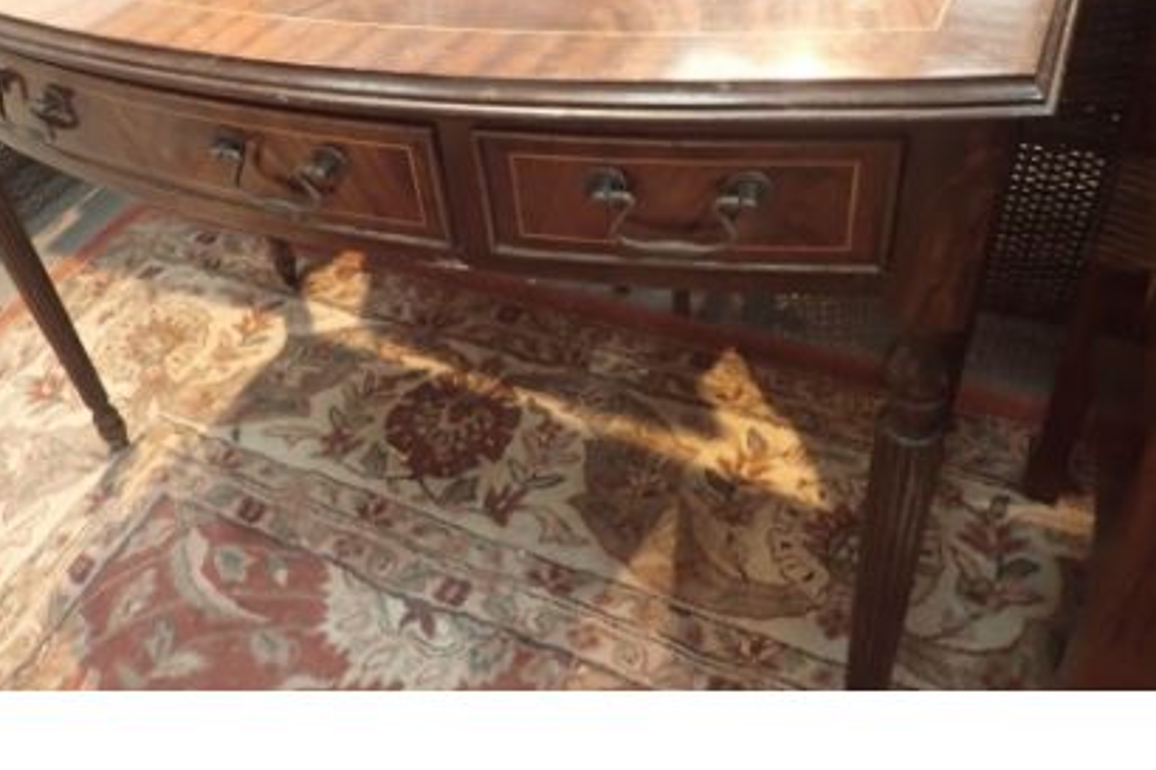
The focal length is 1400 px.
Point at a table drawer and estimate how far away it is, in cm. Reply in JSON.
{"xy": [221, 148], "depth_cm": 127.9}
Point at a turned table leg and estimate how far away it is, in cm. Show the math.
Pixel: (920, 373)
Edges: (864, 683), (971, 125)
Apparent size = √((971 - 864)² + (683 - 125)²) = 568 px
Real size ≈ 48.8 cm
Distance from the camera = focal length × real size / apparent size = 1400 × 48.8 / 568 = 120.3 cm
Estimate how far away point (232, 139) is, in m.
1.275
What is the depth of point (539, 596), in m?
1.811
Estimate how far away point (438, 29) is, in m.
1.175
